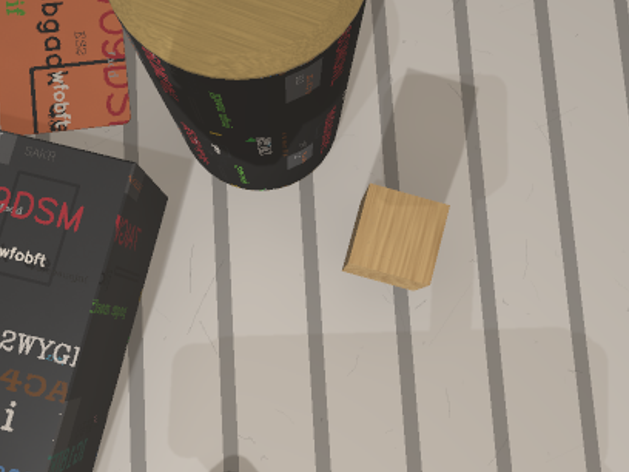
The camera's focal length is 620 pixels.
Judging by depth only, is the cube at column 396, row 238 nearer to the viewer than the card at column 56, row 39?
Yes
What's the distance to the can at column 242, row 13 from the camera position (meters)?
About 0.143 m.
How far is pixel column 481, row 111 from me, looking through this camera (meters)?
It's 0.270 m away.
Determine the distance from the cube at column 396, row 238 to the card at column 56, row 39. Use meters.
About 0.169 m apart.
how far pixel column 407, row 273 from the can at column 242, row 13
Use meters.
Estimated: 0.117 m.
